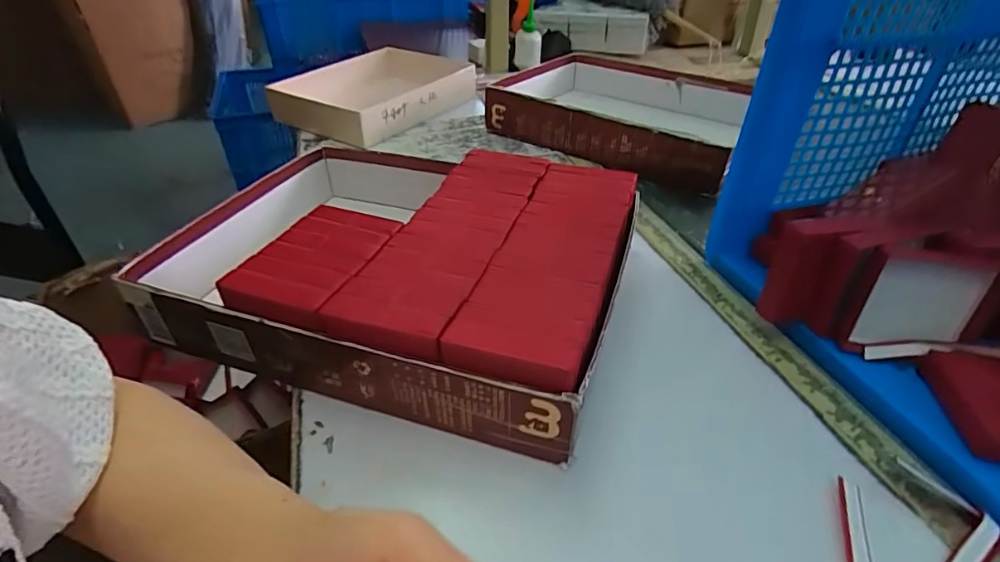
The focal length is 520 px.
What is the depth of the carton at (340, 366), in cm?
49.6
